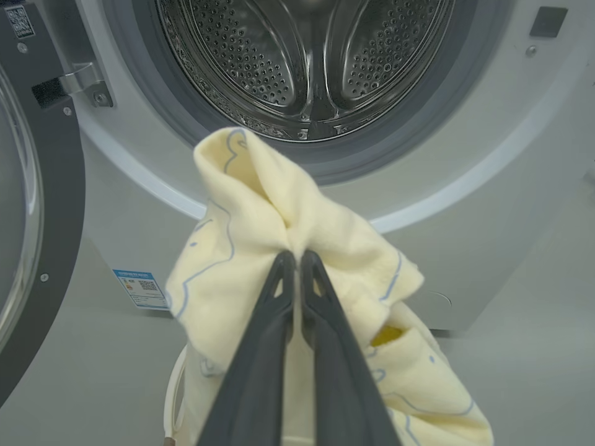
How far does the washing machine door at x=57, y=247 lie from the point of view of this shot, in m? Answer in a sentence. The estimated depth of the washing machine door at x=57, y=247 from the camera is 0.260 m.
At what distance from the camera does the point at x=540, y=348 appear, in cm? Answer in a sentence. The point at x=540, y=348 sits 50.5 cm from the camera.
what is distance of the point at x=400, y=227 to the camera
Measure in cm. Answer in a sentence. Along the camera's viewing axis, the point at x=400, y=227 is 35.2 cm out.
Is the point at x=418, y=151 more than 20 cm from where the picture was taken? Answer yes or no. yes
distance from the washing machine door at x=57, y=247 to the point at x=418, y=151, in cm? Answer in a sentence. A string stretched from the washing machine door at x=57, y=247 to the point at x=418, y=151 would measure 34.7 cm.
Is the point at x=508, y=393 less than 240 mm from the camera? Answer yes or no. no
